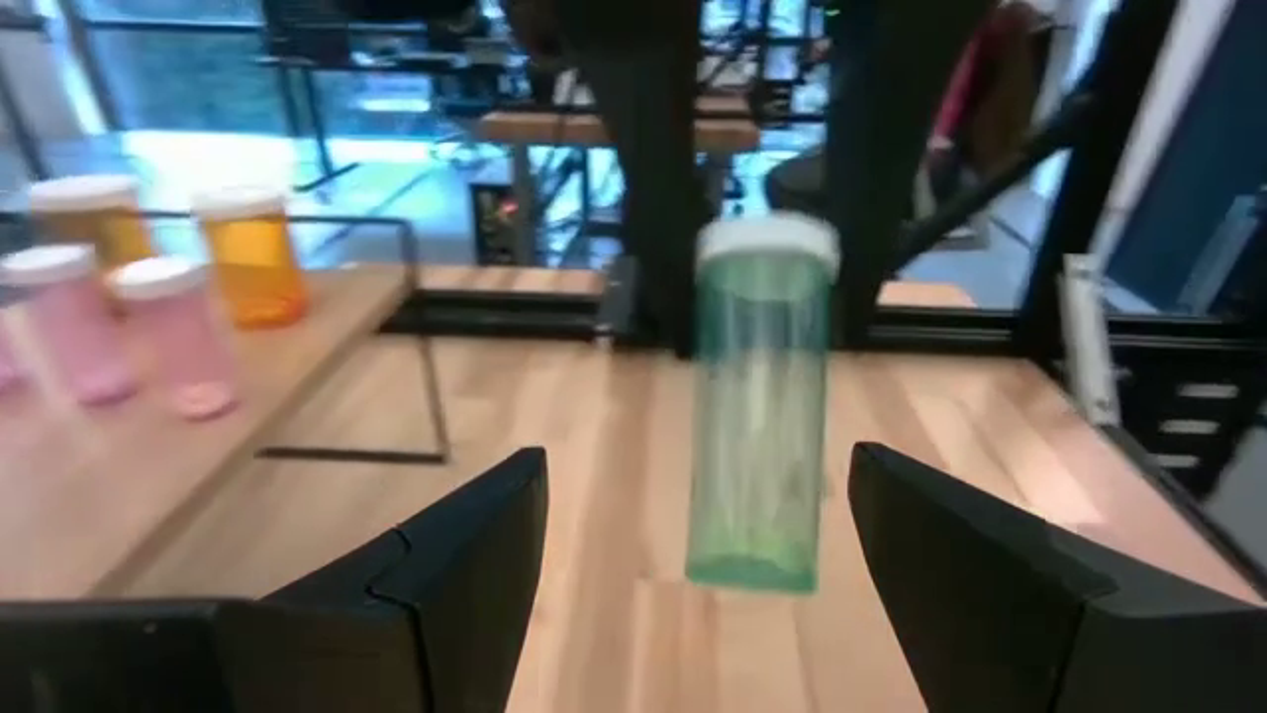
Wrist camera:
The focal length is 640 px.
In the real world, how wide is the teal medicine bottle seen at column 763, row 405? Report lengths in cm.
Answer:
2.2 centimetres
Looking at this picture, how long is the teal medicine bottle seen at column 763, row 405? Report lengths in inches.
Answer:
2.4 inches
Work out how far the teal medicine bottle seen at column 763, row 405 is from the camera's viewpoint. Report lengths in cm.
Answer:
10.5 centimetres
